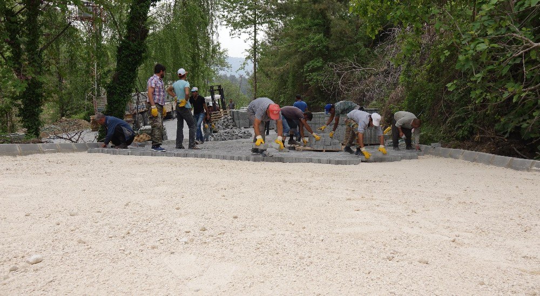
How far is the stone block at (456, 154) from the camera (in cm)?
1007.0
